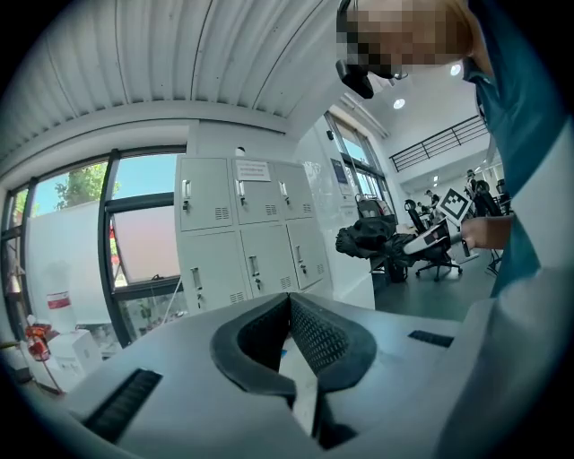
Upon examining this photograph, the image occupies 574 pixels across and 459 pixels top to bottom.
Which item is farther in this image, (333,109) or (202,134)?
(333,109)

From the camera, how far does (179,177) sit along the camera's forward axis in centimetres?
59.2

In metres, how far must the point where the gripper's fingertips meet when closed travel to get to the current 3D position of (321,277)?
0.93

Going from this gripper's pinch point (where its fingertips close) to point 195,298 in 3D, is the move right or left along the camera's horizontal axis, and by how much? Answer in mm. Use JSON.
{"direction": "left", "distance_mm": 445}

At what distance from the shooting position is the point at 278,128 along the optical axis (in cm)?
163.1

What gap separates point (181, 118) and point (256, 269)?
5.758 feet

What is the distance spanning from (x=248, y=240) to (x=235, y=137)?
4.373 feet

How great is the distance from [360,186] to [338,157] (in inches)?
47.92

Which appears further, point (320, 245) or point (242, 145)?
point (242, 145)

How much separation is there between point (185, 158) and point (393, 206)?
6321mm

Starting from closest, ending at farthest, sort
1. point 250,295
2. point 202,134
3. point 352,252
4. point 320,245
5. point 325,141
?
point 352,252
point 250,295
point 320,245
point 202,134
point 325,141

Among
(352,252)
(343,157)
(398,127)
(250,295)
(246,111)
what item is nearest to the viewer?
(352,252)

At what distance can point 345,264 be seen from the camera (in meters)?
1.07

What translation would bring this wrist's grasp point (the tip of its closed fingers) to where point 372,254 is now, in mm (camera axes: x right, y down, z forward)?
(194, 9, 177)

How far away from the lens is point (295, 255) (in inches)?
34.21

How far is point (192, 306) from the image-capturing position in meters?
0.51

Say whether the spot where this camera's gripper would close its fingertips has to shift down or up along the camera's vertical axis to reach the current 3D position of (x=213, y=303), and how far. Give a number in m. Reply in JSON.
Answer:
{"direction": "down", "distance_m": 0.321}

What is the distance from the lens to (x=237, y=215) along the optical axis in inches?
28.62

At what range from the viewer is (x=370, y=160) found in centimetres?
437.1

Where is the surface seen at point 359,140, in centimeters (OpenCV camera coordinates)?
(277.0, -338.4, 432.7)

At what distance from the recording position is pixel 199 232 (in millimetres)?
608

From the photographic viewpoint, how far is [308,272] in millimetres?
894

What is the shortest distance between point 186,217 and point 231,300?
48.2 cm

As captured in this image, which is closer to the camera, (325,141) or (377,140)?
(325,141)

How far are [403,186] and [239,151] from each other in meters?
7.14

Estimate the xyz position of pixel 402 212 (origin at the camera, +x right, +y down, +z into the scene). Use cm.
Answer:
(458.4, -62.9, 443.4)

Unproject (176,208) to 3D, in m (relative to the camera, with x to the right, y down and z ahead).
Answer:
(-0.558, -0.097, 0.565)
